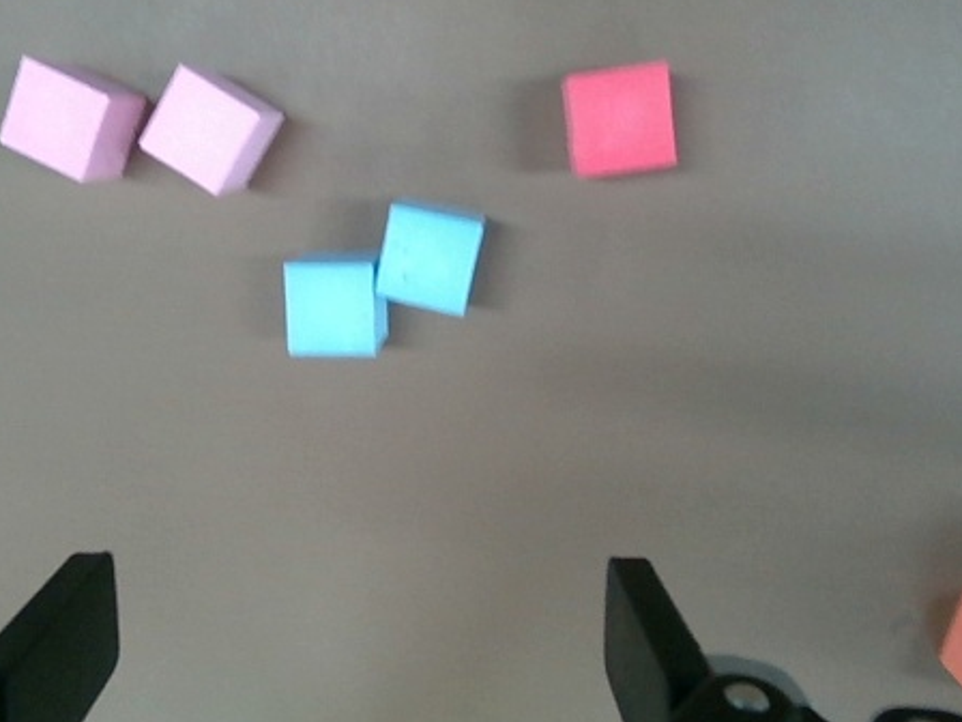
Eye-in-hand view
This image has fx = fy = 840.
If the light blue foam cube at (x=432, y=243) is dragged toward the pink block at (x=213, y=130), which side of the light blue foam cube at (x=432, y=243) leads, left or right? Format: JSON
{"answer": "left"}
If the light blue foam cube at (x=432, y=243) were pulled directly toward the pink block at (x=213, y=130), would it move to the right or left in the image? Format: JSON
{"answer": "left"}
Reading the camera's view from left to right, is the gripper reached after the red block at (x=617, y=108)? Format: JSON
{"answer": "no"}
In image coordinates where y increases downward, which object has the smaller y value: the light blue foam cube at (x=432, y=243) or the red block at (x=617, y=108)? Format: JSON
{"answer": "the red block"}
